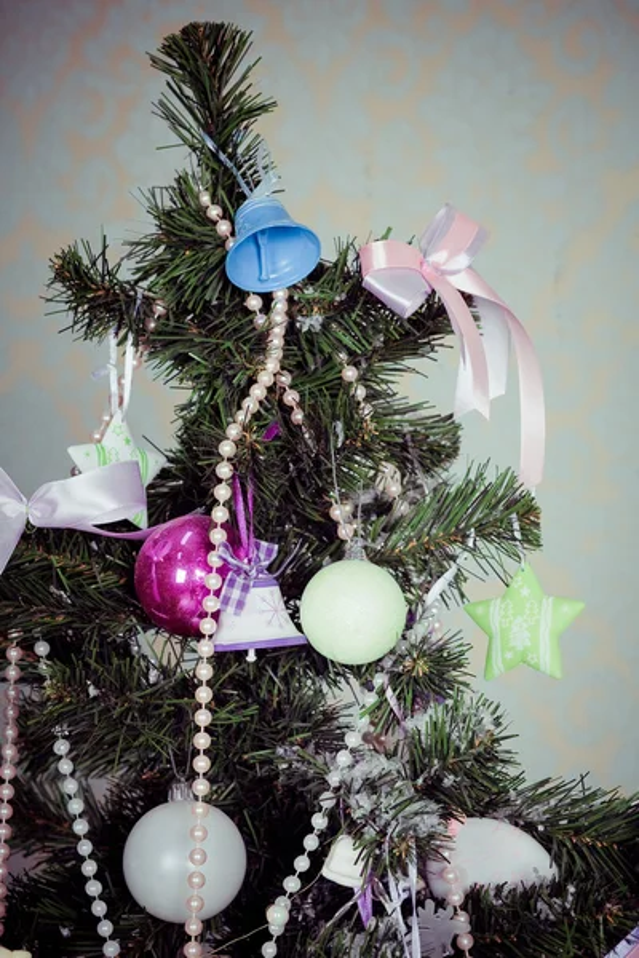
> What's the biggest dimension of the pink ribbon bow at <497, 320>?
~5.6 inches
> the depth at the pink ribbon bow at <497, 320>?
~32.9 inches
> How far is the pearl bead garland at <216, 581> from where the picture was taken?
~29.8 inches
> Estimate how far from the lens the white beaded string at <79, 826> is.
~31.3 inches
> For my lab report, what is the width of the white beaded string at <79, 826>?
~0.3 inches
